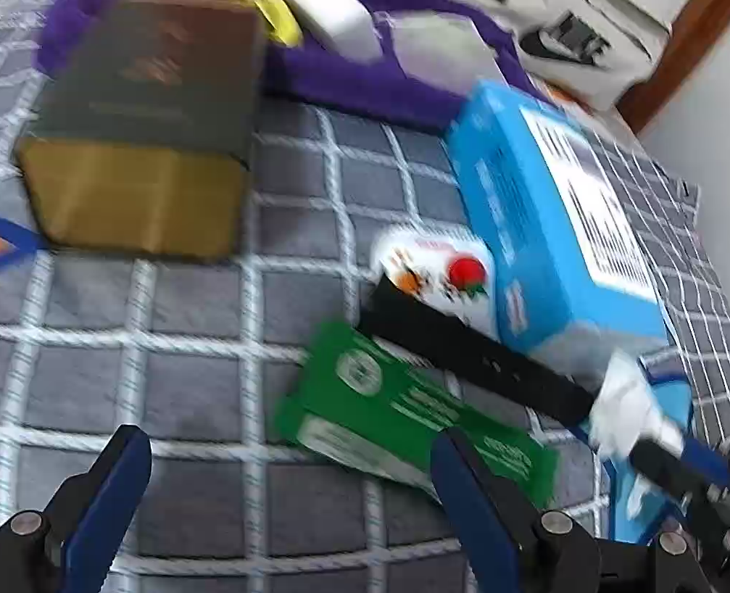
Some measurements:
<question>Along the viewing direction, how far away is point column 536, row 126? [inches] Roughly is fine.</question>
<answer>9 inches</answer>
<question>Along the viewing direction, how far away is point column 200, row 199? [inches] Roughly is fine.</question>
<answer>5 inches</answer>
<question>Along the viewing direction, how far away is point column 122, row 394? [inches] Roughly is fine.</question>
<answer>5 inches</answer>
